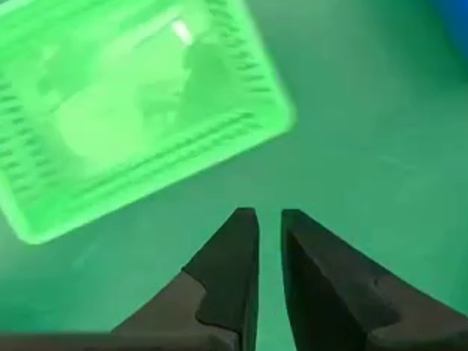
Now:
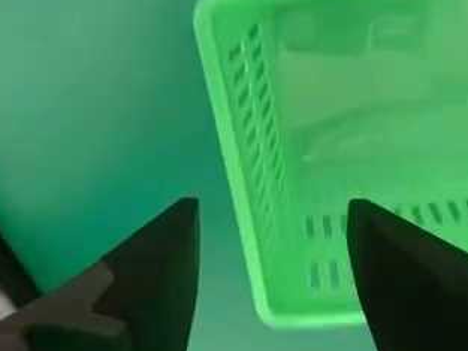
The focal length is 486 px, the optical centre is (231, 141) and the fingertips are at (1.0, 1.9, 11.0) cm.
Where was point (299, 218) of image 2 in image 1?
[68, 186]
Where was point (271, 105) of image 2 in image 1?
[26, 121]
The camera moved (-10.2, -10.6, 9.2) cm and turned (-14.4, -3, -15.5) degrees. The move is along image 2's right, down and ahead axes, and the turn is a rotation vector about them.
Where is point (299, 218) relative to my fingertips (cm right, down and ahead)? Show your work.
Same point in image 1: (68, 186)
Lens distortion: small
Corrected for the turn = (68, 186) rotated by (14.4, 3, 15.5) degrees = (103, 23)
Shift in x = 103 − 299 = -196 px
Pixels from centre = 103 − 231 = -128 px
Depth = (focal length × move right − pixels from centre × move ahead) ÷ shift = (486 × (-10.2) − (-128) × 9.2) ÷ (-196) = (-4957.2 − (-1177.6)) ÷ (-196) = -3779.6 ÷ (-196) = 19.3 cm
Right of the camera = (x − centre x) × depth ÷ focal length = (299 − 231) × 19.3 ÷ 486 = 2.7 cm
Down from the camera = (y − centre y) × depth ÷ focal length = (218 − 141) × 19.3 ÷ 486 = 3.1 cm
Offset = (right, down, depth) − fingertips = (2.7, 3.1, 19.3) − (1.0, 1.9, 11.0) = (1.7, 1.2, 8.3) cm
If I closed now, would that point be between the fingertips? no
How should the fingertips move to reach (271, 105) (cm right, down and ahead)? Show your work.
Same point in image 1: (26, 121)
Lens distortion: small
Corrected for the turn = (26, 121) rotated by (14.4, 3, 15.5) degrees = (74, -56)
Shift in x = 74 − 271 = -197 px
Pixels from centre = 74 − 231 = -157 px
Depth = (focal length × move right − pixels from centre × move ahead) ÷ shift = (486 × (-10.2) − (-157) × 9.2) ÷ (-197) = (-4957.2 − (-1444.4)) ÷ (-197) = -3512.8 ÷ (-197) = 17.8 cm
Right of the camera = (x − centre x) × depth ÷ focal length = (271 − 231) × 17.8 ÷ 486 = 1.5 cm
Down from the camera = (y − centre y) × depth ÷ focal length = (105 − 141) × 17.8 ÷ 486 = -1.3 cm
Offset = (right, down, depth) − fingertips = (1.5, -1.3, 17.8) − (1.0, 1.9, 11.0) = (0.5, -3.2, 6.8) cm
If I closed now, would that point be between the fingertips? no
